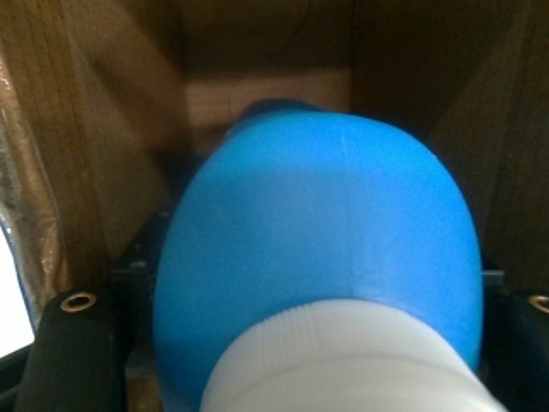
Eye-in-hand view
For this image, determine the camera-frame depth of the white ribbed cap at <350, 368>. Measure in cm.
Maybe 4.7 cm.

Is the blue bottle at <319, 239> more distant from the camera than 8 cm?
no

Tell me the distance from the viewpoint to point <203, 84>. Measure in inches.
Looks like 8.0 in.

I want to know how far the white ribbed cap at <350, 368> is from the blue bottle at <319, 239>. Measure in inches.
approx 0.9 in

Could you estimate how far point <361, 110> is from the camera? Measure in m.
Depth: 0.194 m.

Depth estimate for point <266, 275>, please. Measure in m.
0.063 m from the camera.

